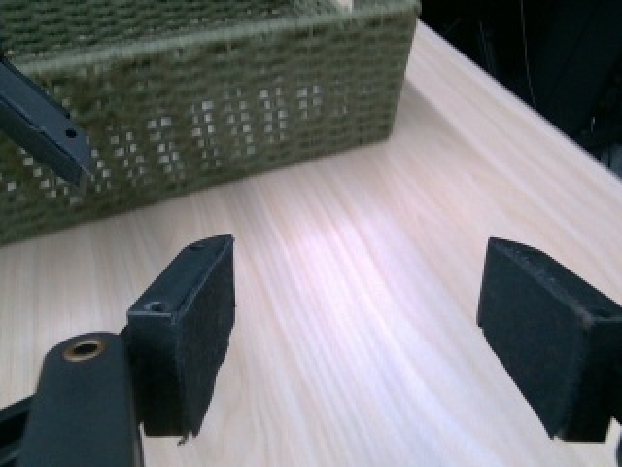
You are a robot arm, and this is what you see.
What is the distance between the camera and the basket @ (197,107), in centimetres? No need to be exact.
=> 28
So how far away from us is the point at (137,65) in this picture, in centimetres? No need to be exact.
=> 25
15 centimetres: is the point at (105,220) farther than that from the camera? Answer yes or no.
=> yes
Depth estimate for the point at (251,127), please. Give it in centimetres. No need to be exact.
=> 31
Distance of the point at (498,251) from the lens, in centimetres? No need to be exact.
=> 9
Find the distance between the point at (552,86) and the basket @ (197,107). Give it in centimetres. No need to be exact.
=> 137
